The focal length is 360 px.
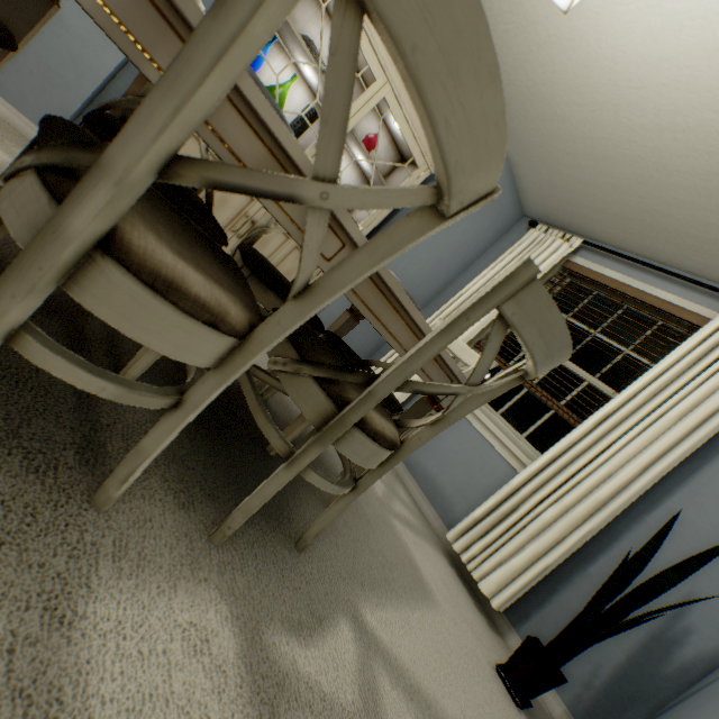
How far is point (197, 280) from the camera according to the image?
1.89ft

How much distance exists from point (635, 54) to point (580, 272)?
58.6 inches

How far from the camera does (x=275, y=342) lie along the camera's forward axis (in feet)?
2.24

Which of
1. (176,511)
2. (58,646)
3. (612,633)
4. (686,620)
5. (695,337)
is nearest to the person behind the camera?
(58,646)

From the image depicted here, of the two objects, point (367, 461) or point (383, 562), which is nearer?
point (367, 461)

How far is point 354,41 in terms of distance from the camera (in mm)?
406

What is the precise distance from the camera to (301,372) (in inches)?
36.4

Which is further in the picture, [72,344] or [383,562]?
[383,562]

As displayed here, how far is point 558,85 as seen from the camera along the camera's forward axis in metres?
2.23

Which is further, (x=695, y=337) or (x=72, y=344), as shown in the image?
(x=695, y=337)

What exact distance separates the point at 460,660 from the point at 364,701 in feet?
2.52

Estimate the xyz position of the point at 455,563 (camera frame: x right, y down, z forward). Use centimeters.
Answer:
(63, 135, 237)

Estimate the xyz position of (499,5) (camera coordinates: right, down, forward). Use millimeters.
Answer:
(837, -2120, 2150)

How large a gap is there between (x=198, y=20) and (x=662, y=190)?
271 cm

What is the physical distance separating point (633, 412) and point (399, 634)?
1819 millimetres

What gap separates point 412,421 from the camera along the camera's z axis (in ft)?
3.81

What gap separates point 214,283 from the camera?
632 millimetres

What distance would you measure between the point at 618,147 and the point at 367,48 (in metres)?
1.68

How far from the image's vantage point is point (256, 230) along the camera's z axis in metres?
1.67

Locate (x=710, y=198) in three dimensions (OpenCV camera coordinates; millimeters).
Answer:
(1945, -893, 1991)

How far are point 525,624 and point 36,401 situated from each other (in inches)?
98.2

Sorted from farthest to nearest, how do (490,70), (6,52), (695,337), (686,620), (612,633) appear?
(695,337)
(686,620)
(612,633)
(6,52)
(490,70)

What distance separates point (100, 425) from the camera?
34.5 inches
